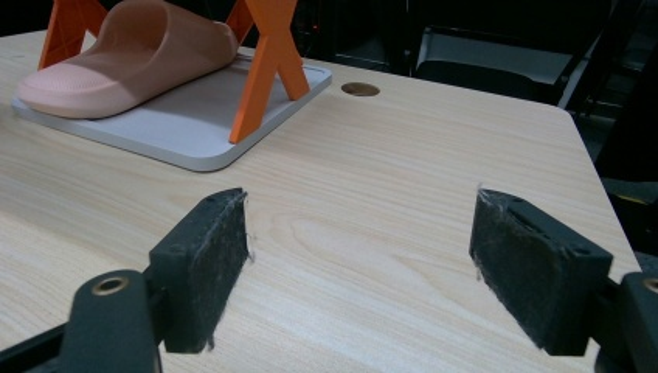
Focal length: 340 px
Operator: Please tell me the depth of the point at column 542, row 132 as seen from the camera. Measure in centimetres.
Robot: 36.2
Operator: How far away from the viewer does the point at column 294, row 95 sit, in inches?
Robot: 13.7
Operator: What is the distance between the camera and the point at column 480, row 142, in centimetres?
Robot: 33.4
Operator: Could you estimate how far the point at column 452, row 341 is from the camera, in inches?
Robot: 6.4
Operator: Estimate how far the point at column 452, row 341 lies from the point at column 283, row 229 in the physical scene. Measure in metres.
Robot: 0.115
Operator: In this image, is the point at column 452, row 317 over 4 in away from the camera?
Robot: Yes.
